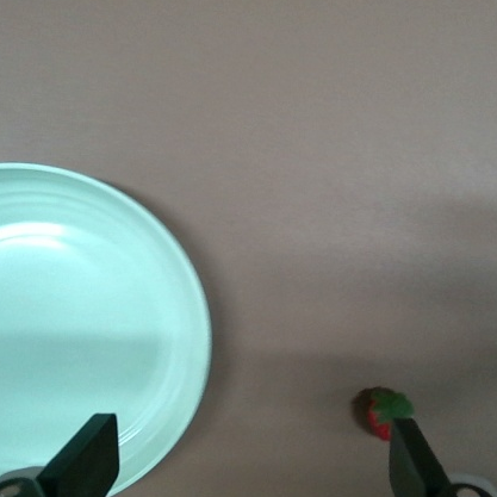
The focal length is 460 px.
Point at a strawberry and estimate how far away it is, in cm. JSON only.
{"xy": [387, 405], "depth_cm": 29.6}
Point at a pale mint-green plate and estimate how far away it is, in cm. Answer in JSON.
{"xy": [54, 310], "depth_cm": 27.2}
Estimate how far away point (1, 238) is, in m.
0.26
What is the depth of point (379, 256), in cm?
30.8
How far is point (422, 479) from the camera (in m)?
0.12
